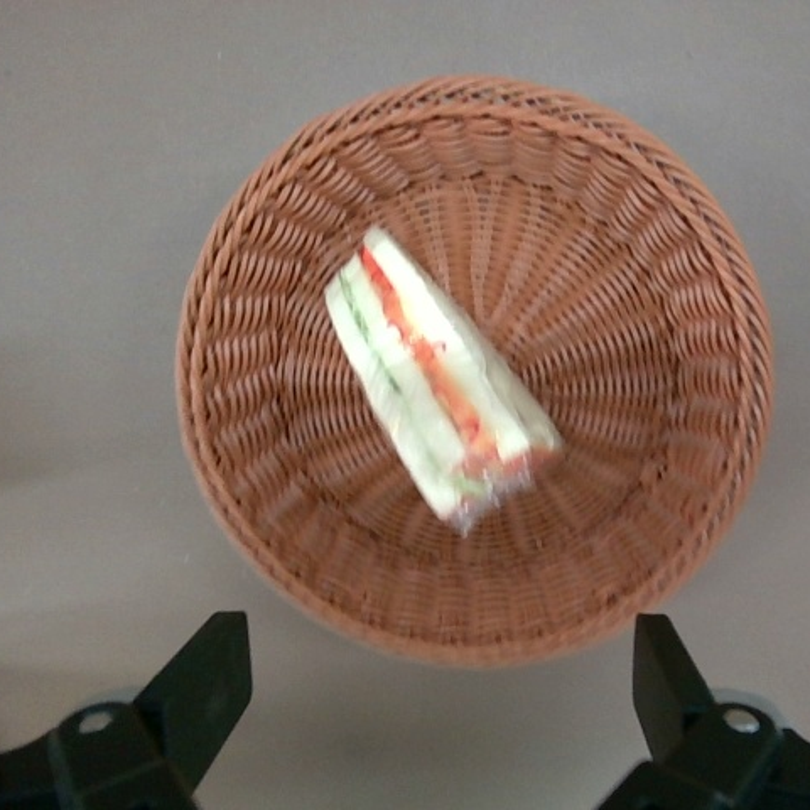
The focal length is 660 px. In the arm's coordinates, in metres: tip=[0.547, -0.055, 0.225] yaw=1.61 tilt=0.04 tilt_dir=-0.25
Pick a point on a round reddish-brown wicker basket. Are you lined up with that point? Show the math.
Round reddish-brown wicker basket: pixel (561, 223)
Spot straight below the gripper: (465, 500)
Offset right in the picture: about 0.047 m
Offset up in the picture: about 0.112 m
Picture right, in the arm's axes = (cos(yaw), sin(yaw)) = (cos(1.61), sin(1.61)) = (-0.039, 0.999)
Picture up, in the arm's axes = (-sin(yaw), cos(yaw)) = (-0.999, -0.039)
Move = offset right * picture right + offset up * picture up = 0.047 * (-0.039, 0.999) + 0.112 * (-0.999, -0.039) = (-0.114, 0.043) m
Target = tip + move = (0.547, -0.055) + (-0.114, 0.043) = (0.433, -0.012) m
Length of the move = sqrt((-0.114)^2 + 0.043^2) = 0.122 m
Lined up (within 0.02 m)? 0.122 >= 0.02, so no
